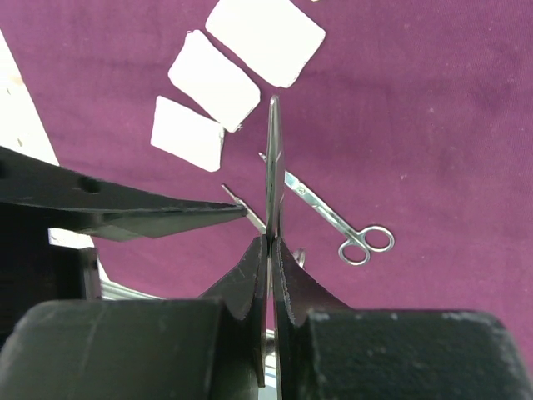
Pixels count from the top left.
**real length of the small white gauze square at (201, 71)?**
about 0.068 m

